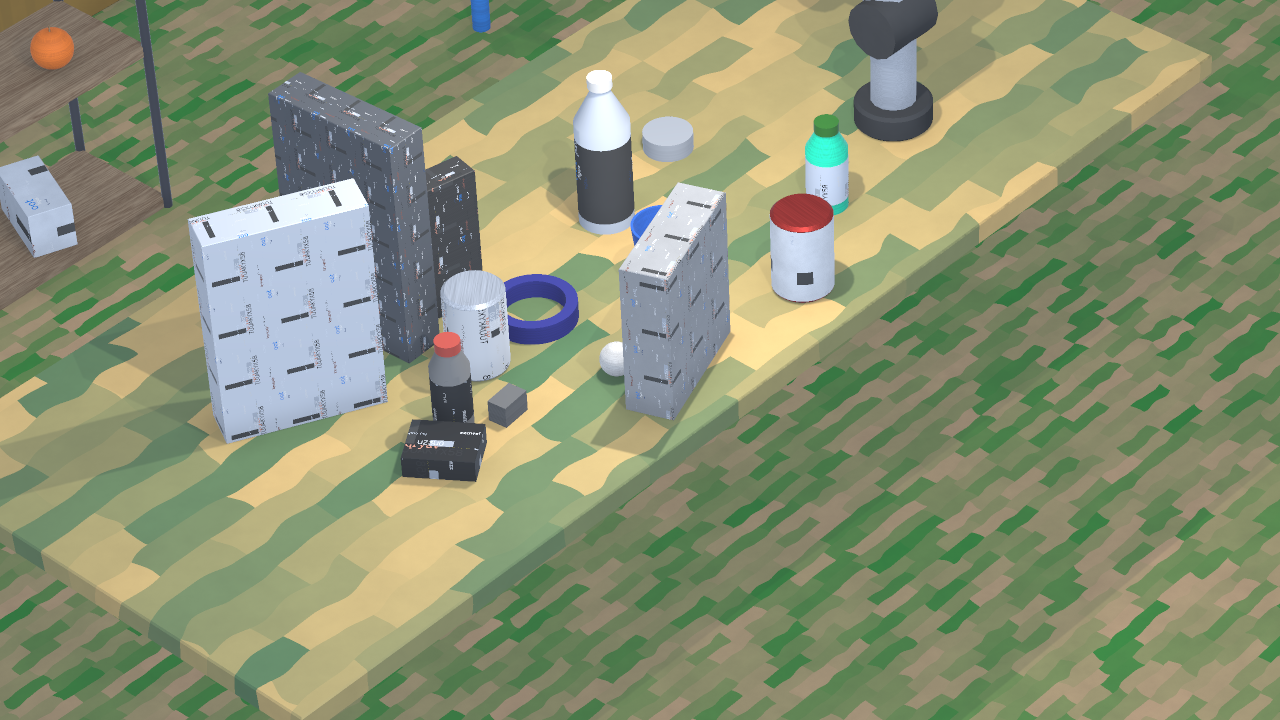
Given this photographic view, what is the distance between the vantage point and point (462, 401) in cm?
477.6

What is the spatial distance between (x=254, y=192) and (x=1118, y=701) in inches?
64.55

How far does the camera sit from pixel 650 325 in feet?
15.526

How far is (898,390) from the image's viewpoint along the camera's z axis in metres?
5.857

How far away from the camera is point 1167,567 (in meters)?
5.548

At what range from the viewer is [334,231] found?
4.683m

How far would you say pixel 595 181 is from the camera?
5.040 m

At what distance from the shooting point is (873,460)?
574.1 centimetres

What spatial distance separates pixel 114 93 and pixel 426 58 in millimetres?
479

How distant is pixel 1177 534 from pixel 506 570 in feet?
4.259

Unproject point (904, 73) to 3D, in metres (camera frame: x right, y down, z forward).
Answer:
(0.322, -0.348, 5.173)

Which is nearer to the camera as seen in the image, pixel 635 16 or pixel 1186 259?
pixel 635 16

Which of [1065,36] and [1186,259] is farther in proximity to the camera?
[1186,259]

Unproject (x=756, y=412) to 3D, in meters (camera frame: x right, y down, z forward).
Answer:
(0.160, 0.072, 5.831)

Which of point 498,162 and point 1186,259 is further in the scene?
point 1186,259

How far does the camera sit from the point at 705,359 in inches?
191.54

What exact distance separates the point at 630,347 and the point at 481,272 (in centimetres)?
21.1
